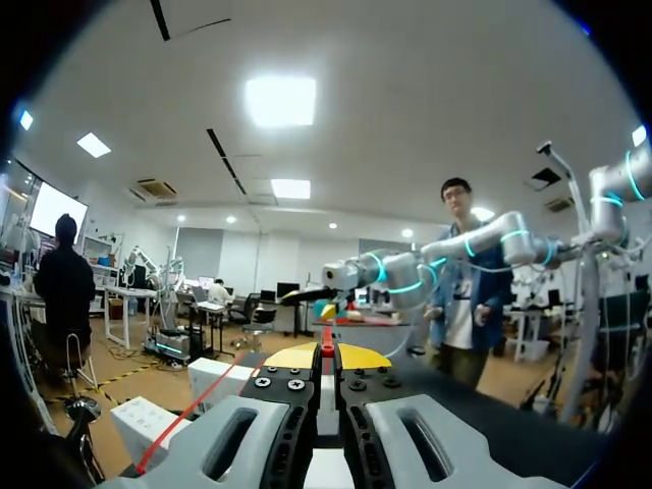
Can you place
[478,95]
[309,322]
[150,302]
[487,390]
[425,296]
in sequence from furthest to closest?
[309,322] → [150,302] → [487,390] → [478,95] → [425,296]

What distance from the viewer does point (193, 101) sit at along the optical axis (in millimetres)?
1385

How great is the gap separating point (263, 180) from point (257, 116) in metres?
1.432

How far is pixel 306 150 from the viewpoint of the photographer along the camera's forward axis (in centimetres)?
239.0

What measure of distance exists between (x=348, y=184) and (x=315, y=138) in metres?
1.161

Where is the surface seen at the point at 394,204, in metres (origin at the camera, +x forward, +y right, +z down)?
(3.792, 1.175, -0.876)

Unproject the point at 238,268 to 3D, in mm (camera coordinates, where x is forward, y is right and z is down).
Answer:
(5181, -2357, 426)

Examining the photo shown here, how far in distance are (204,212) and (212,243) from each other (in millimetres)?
1356

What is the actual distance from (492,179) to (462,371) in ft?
9.813

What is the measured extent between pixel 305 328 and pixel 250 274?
6.278 feet

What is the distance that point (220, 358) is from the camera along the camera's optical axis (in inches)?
95.01

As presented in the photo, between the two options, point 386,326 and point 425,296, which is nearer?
point 425,296

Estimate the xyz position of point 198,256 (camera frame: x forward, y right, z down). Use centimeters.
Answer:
(521.8, -370.2, 12.2)

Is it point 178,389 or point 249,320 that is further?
point 249,320

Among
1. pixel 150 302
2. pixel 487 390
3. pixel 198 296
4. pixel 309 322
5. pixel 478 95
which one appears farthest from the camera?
pixel 309 322

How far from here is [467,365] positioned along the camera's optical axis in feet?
2.833

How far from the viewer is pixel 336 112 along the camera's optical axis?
177.5 centimetres

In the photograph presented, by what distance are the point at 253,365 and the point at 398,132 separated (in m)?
2.370

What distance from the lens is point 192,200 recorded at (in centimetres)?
360.4

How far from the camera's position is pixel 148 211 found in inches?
144.32

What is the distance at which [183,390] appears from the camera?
130.1cm

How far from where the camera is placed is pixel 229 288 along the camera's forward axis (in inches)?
190.54

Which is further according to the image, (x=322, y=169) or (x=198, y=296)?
(x=322, y=169)
